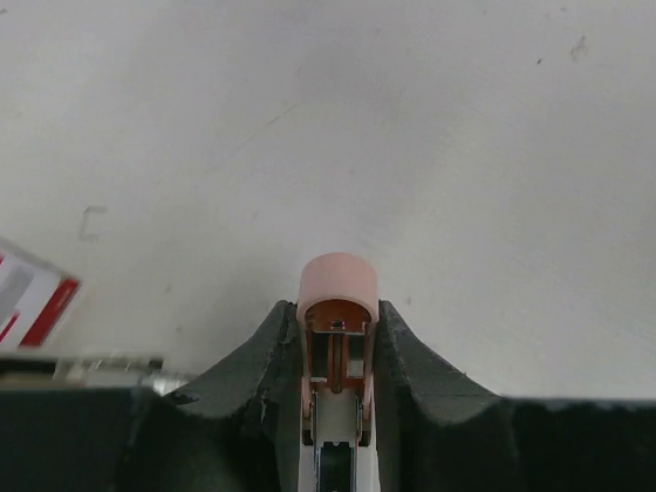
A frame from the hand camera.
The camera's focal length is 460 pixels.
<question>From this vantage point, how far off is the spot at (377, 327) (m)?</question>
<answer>0.124</answer>
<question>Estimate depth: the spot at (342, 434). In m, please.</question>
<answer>0.153</answer>
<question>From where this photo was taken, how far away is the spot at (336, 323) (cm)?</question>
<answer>12.7</answer>
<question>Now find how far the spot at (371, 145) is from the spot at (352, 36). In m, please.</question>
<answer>0.058</answer>
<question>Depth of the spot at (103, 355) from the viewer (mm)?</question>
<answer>177</answer>
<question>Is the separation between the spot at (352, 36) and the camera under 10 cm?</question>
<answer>no</answer>
